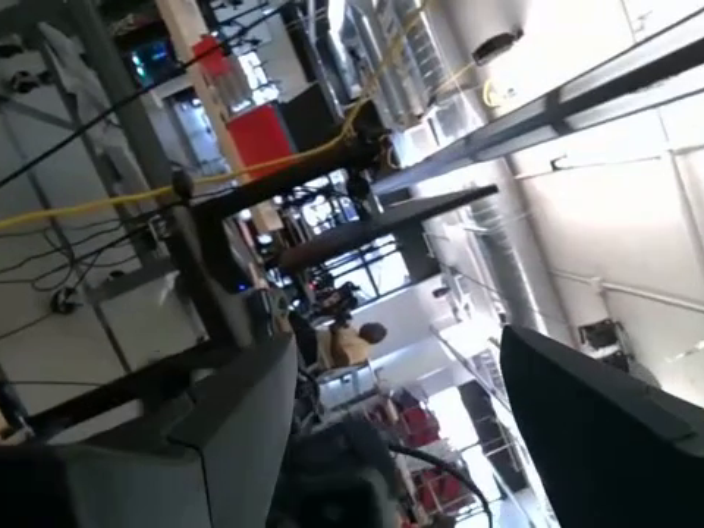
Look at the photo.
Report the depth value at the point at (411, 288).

4.586 m

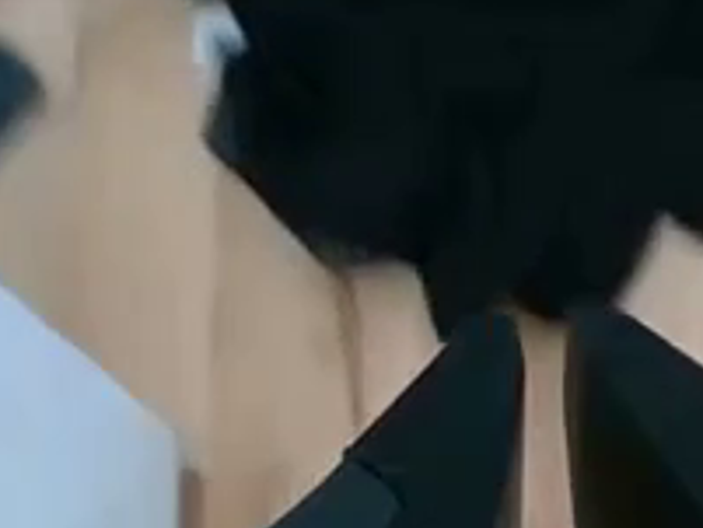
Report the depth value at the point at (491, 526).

0.067 m

